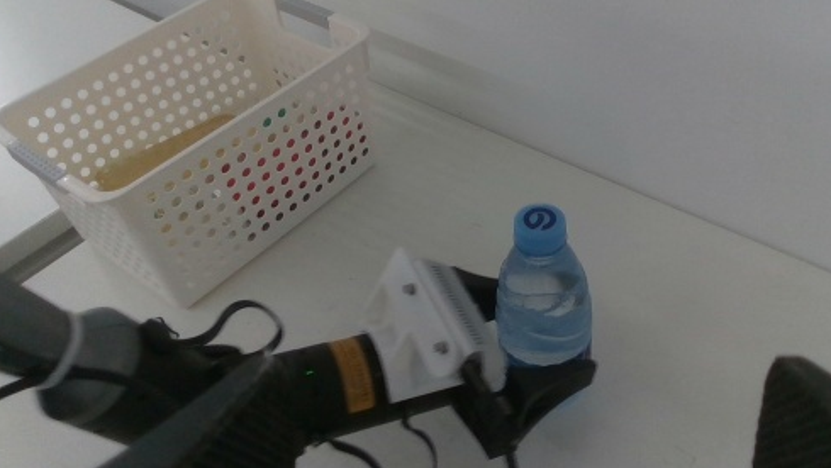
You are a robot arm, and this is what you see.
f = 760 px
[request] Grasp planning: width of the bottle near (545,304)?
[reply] roughly 5.4 centimetres
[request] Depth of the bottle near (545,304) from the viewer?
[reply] Roughly 46.3 centimetres from the viewpoint.
